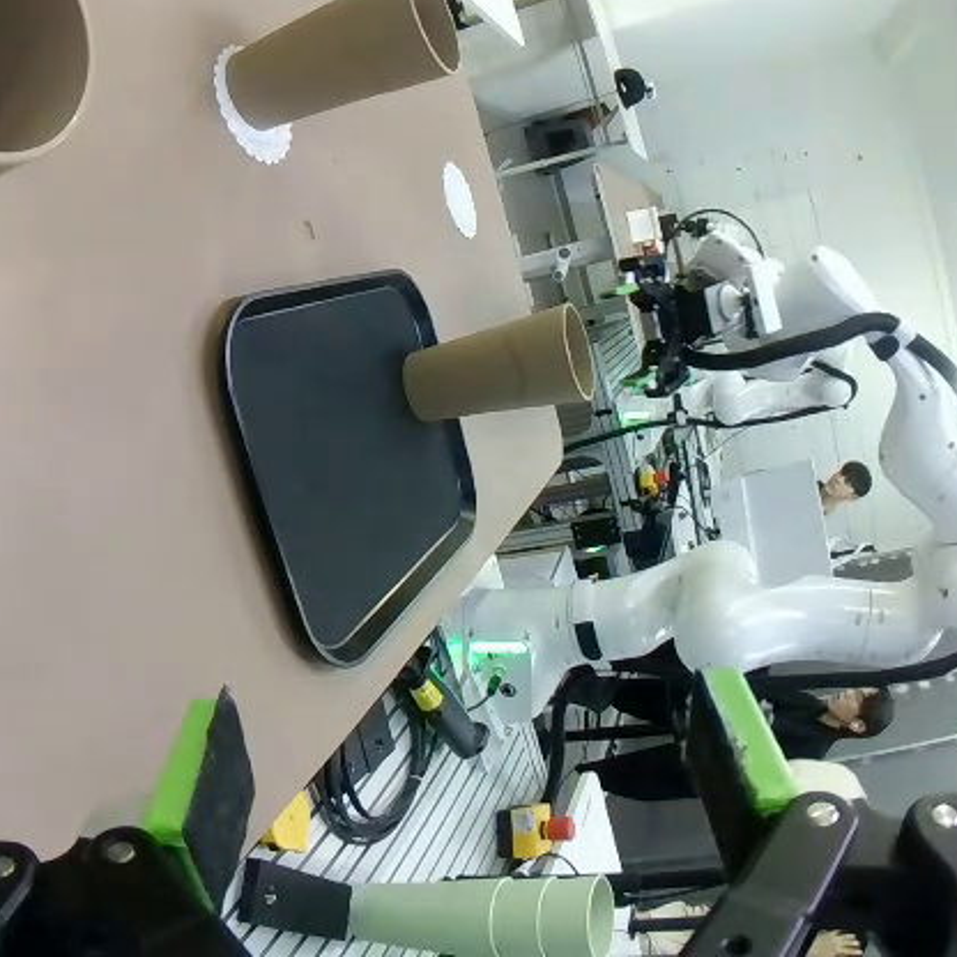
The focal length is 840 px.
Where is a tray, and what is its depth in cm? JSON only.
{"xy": [366, 491], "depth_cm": 64.7}
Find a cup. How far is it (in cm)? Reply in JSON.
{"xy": [380, 37], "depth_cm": 51.8}
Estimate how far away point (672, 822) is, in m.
3.291
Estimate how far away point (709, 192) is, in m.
5.014
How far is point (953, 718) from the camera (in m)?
3.595
